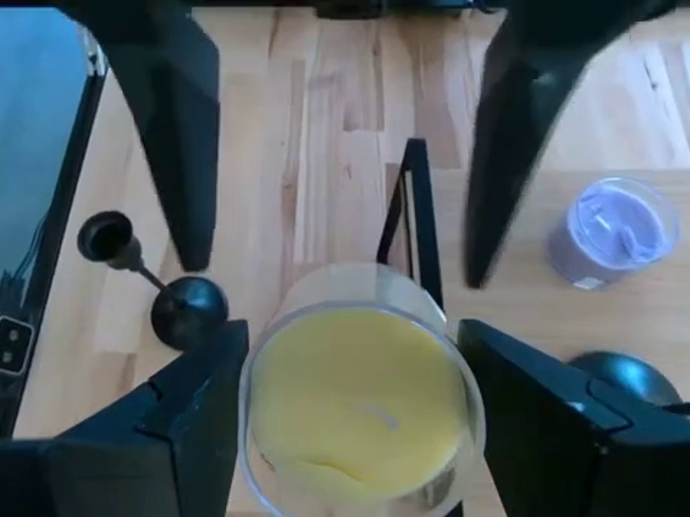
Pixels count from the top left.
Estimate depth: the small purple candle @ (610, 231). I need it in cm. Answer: Roughly 25.8 centimeters.
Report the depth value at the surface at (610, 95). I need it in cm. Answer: 51.8 centimeters or so.
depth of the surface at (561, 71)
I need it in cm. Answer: 10.8 centimeters.
